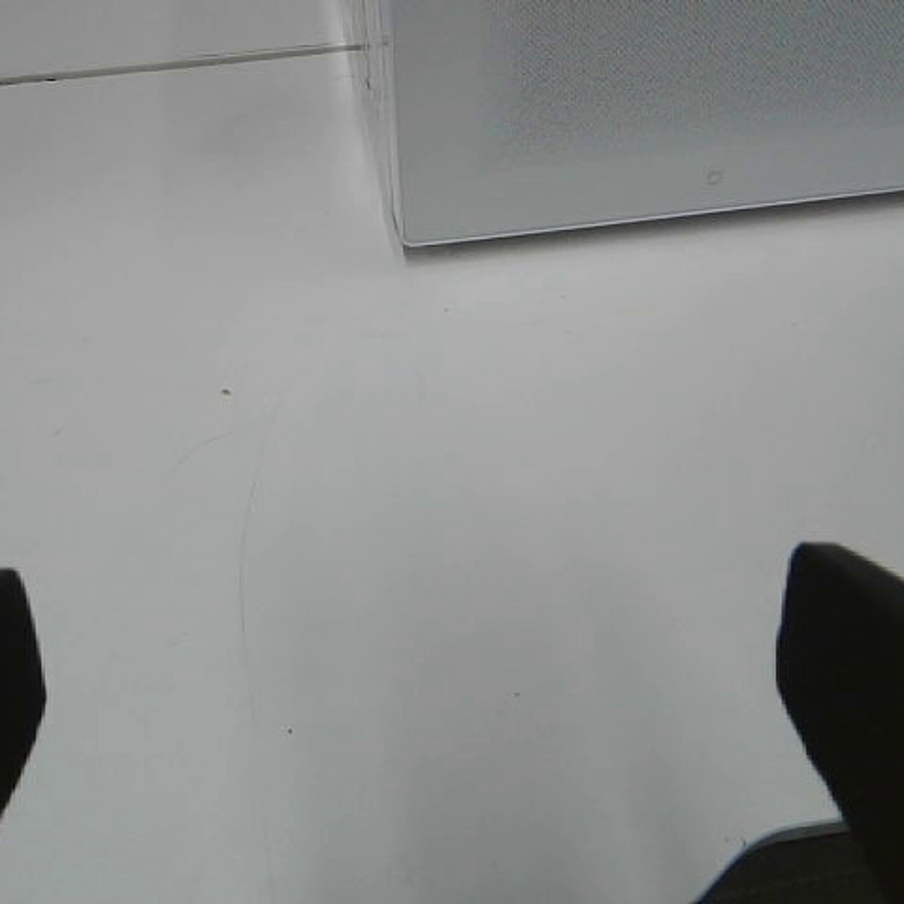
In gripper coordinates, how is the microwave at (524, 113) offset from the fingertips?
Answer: right 6.2 cm; up 4.6 cm; forward 38.1 cm
